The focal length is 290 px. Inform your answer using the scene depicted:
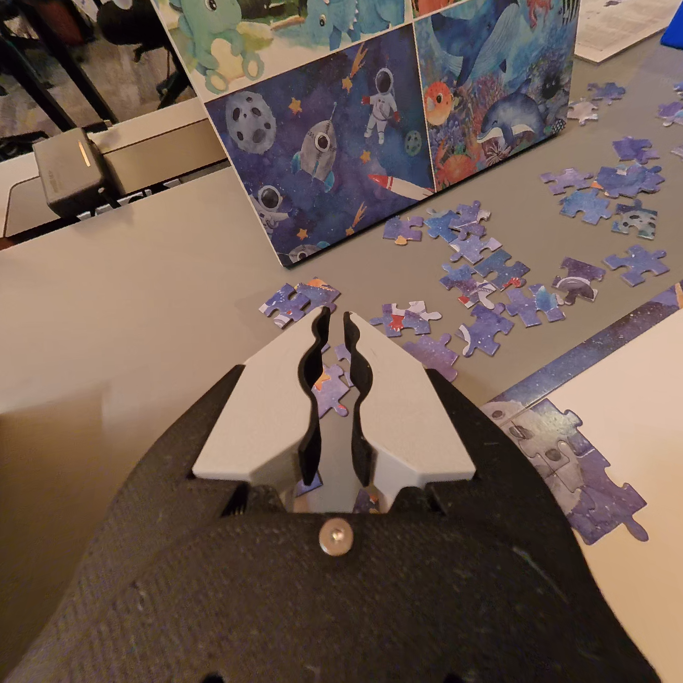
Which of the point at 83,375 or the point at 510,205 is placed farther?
the point at 510,205

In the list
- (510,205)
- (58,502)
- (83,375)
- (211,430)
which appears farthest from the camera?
(510,205)

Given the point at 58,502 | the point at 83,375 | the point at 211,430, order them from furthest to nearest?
the point at 83,375
the point at 58,502
the point at 211,430

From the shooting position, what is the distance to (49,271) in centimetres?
26.6

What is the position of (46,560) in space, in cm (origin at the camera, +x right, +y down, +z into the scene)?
(-16.6, 12.3, 16.1)

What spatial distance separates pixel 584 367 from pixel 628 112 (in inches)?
11.61

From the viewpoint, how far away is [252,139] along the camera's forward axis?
18.8cm

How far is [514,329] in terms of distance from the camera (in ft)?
0.639

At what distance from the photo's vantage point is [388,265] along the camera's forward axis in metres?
0.230

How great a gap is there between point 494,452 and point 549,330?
0.164 m

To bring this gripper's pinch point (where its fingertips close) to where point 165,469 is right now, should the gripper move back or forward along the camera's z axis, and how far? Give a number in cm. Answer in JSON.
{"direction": "back", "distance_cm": 8.8}

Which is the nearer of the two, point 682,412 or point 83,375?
point 682,412

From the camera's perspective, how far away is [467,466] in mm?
66

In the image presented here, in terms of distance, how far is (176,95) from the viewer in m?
1.630

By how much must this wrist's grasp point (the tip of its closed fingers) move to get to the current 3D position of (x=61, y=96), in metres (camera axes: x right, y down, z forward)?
(-2.076, -1.798, 1.968)

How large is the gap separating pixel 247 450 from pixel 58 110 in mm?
2052

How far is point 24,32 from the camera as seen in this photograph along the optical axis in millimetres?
2616

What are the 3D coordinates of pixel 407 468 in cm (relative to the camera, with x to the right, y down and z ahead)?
(1.5, 2.9, 6.5)

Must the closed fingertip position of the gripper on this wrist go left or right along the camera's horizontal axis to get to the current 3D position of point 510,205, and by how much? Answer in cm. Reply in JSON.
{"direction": "right", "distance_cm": 14.4}

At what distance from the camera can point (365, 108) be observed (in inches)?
8.07

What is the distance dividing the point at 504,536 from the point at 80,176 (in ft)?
1.416

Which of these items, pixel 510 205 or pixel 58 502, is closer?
pixel 58 502

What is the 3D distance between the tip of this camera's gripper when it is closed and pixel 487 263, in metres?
0.139

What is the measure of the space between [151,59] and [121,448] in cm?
332.8

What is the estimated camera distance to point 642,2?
37.4 centimetres

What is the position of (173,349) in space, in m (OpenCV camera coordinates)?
(-0.127, 0.006, 0.215)

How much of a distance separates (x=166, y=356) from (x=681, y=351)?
341 mm
